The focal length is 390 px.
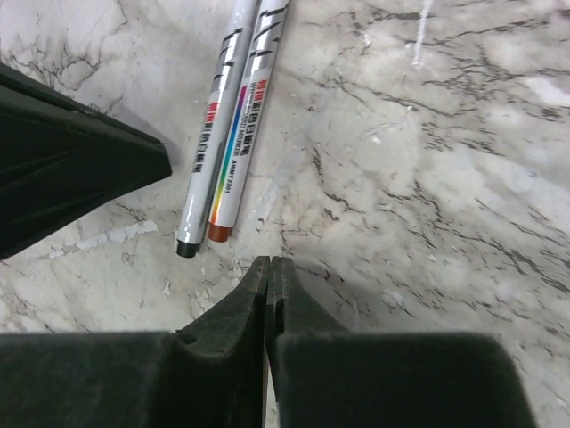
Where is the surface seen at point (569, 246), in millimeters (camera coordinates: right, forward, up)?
(86, 114, -10)

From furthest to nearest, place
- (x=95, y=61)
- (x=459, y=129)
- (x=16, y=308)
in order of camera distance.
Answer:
(x=16, y=308), (x=95, y=61), (x=459, y=129)

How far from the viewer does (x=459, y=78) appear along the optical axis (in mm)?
124

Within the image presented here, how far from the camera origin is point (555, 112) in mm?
113

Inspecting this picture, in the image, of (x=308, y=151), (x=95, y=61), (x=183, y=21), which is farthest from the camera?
(x=95, y=61)

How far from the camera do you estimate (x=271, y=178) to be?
158 mm

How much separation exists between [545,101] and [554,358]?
0.08m

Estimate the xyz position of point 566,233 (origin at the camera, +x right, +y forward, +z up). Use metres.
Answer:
(0.085, 0.114, -0.006)

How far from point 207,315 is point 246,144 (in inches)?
3.34

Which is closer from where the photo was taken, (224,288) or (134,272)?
(224,288)

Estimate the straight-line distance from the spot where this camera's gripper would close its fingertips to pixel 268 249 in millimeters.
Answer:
13

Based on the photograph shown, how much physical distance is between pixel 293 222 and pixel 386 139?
48 mm

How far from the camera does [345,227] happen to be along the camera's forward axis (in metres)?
0.15

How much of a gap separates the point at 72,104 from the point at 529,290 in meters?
0.17

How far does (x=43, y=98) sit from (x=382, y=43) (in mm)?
120

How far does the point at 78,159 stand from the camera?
14.2cm

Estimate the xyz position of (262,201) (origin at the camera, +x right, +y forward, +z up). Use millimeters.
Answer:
(-9, 161, 5)

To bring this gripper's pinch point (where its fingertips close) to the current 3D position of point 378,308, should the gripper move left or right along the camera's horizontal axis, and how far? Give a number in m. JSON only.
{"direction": "right", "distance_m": 0.039}

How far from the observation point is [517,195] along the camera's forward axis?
119 mm

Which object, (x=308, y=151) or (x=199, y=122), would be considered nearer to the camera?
(x=308, y=151)

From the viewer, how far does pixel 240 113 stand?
0.15 metres

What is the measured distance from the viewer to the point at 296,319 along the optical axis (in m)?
0.08

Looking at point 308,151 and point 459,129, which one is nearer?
point 459,129

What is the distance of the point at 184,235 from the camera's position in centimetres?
16.9

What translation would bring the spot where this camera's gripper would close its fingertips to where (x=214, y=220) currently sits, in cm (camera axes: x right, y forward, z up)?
(-2.6, 1.4, 1.7)

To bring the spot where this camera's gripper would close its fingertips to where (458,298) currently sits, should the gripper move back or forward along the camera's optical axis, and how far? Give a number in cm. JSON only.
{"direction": "back", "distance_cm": 1.9}
